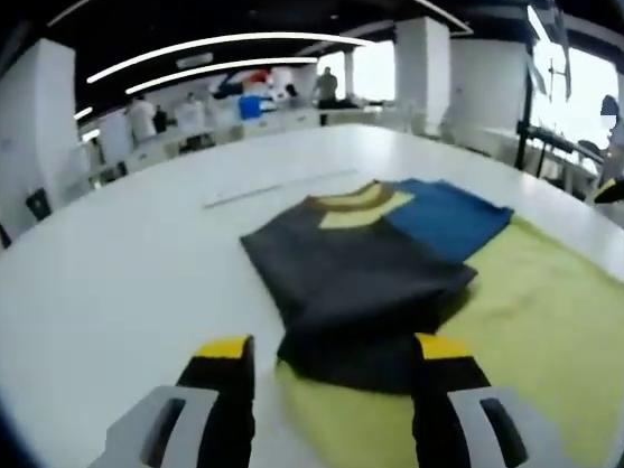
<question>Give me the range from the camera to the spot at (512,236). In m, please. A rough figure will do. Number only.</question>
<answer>0.22</answer>
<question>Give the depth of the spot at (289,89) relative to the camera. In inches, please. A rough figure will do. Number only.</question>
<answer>159</answer>
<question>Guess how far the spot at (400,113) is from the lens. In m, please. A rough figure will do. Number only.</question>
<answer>2.22</answer>
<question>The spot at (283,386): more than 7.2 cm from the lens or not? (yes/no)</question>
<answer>yes</answer>
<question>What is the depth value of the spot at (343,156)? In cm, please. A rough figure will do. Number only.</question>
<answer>53</answer>
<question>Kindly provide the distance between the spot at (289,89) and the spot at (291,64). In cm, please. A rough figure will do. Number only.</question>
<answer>232</answer>
